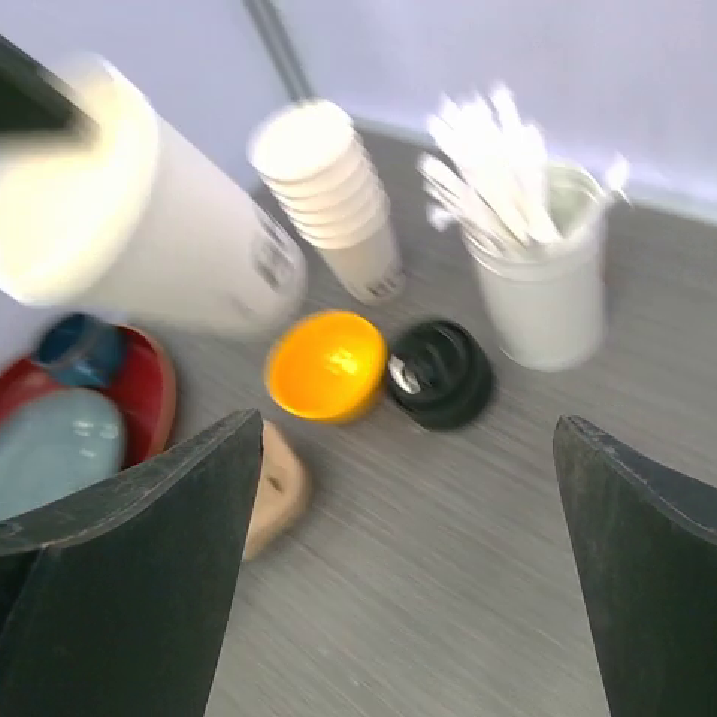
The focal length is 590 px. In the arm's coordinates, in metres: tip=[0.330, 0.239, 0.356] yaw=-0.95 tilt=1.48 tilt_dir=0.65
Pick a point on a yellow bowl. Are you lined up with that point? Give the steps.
Yellow bowl: at (329, 362)
Where the gripper would land if it went straight down: (532, 644)
Gap right in the picture ≈ -0.171 m
Gap up in the picture ≈ 0.255 m
Picture right, in the arm's axes = (cos(yaw), sin(yaw)) = (cos(-0.95), sin(-0.95)) = (0.582, -0.813)
Picture up, in the arm's axes = (-sin(yaw), cos(yaw)) = (0.813, 0.582)
Move = gap right × picture right + gap up × picture up = -0.171 × (0.582, -0.813) + 0.255 × (0.813, 0.582) = (0.108, 0.287) m
Target = tip + move = (0.330, 0.239) + (0.108, 0.287) = (0.438, 0.526) m
Distance to move = √(0.108² + 0.287²) = 0.307 m
Lined up (within 0.02 m)? 0.307 ≥ 0.02, so no
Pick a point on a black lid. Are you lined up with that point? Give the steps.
Black lid: at (438, 369)
Where the gripper would land if it went straight down: (532, 644)
Gap right in the picture ≈ -0.052 m
Gap up in the picture ≈ 0.201 m
Picture right, in the arm's axes = (cos(yaw), sin(yaw)) = (cos(-0.95), sin(-0.95)) = (0.582, -0.813)
Picture up, in the arm's axes = (-sin(yaw), cos(yaw)) = (0.813, 0.582)
Move = gap right × picture right + gap up × picture up = -0.052 × (0.582, -0.813) + 0.201 × (0.813, 0.582) = (0.133, 0.159) m
Target = tip + move = (0.330, 0.239) + (0.133, 0.159) = (0.463, 0.398) m
Distance to move = √(0.133² + 0.159²) = 0.207 m
Lined up (within 0.02 m)? 0.207 ≥ 0.02, so no
